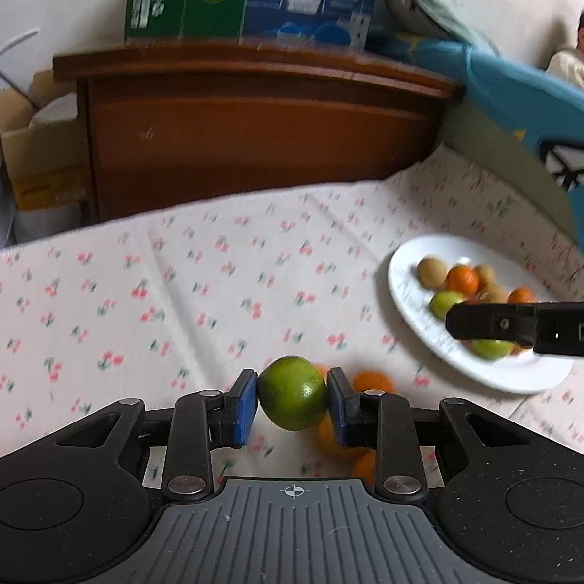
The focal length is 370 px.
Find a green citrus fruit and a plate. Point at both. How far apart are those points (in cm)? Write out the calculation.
Green citrus fruit: at (292, 392), depth ≈ 13.5 cm
Plate: at (403, 289), depth ≈ 30.1 cm
Gap across the image ≈ 9.9 cm
Depth gap = 30.1 - 13.5 = 16.6 cm
Distance = sqrt(gap across the image^2 + depth gap^2) = sqrt(9.9^2 + 16.6^2) = 19.3 cm
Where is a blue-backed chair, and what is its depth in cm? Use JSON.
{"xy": [555, 121], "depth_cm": 29.9}
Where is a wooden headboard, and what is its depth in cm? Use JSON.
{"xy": [255, 131], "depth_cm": 37.9}
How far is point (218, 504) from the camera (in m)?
0.055
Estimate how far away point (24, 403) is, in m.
0.176
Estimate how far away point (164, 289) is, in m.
0.269
